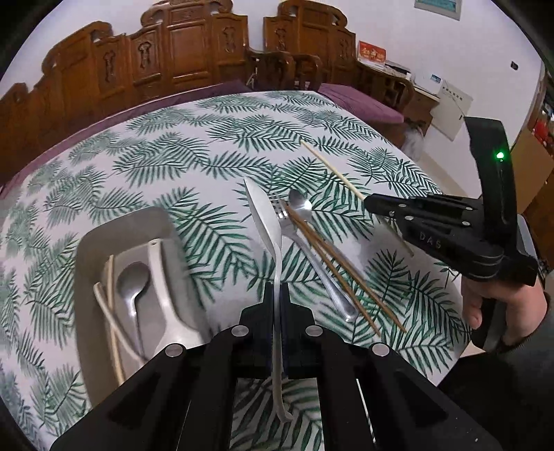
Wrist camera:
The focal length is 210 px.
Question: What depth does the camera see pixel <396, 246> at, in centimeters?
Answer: about 25.8 centimeters

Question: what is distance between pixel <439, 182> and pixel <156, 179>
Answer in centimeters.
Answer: about 191.4 centimeters

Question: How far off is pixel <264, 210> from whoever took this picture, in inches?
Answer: about 5.1 inches

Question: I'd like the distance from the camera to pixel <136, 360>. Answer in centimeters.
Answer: about 14.7 centimeters

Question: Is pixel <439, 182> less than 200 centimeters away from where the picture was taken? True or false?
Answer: true

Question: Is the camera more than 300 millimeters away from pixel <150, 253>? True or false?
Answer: false

